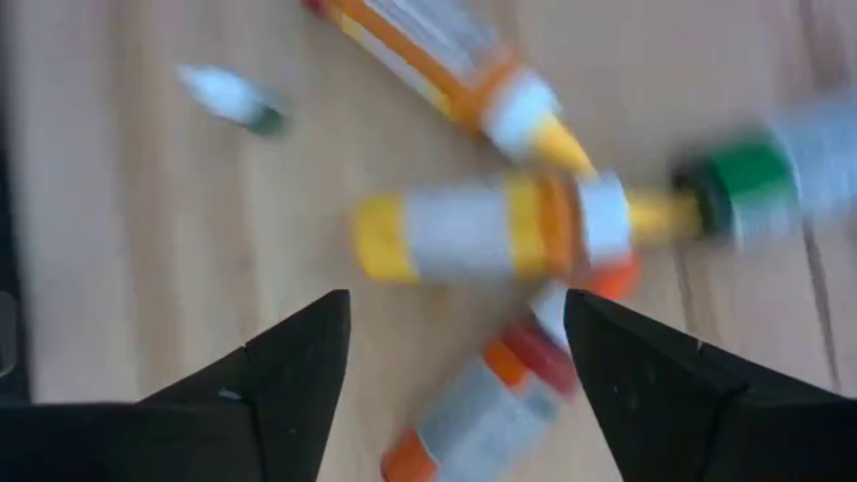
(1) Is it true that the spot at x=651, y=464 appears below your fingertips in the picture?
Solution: yes
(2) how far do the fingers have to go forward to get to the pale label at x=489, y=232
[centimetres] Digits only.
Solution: 4.0
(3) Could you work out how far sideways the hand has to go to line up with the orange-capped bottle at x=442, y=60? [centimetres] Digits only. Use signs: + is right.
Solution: -0.6
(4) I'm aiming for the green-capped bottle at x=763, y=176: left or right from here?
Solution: right
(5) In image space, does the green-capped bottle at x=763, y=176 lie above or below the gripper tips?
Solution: above
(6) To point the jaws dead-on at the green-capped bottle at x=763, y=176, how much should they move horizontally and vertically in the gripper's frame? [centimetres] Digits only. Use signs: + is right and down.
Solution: [8.9, -2.9]
